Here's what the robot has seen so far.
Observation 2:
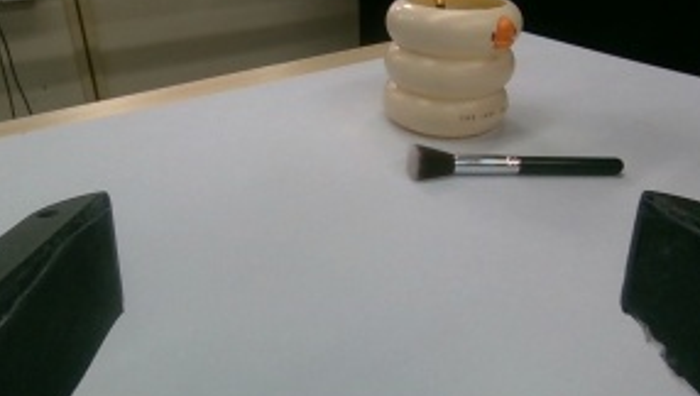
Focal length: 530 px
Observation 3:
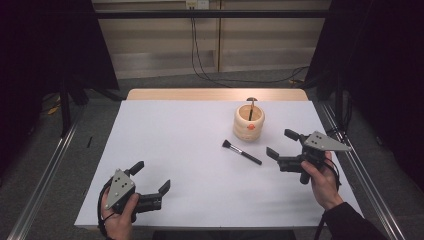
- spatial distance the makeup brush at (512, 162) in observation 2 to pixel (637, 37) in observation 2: 94 cm
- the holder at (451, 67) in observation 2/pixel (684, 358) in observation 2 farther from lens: the holder at (451, 67) in observation 2
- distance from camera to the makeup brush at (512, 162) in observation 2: 37 cm
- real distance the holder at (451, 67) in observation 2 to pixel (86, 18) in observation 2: 134 cm
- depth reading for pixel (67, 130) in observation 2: 42 cm
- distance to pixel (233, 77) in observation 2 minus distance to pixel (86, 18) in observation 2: -80 cm
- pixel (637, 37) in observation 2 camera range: 112 cm
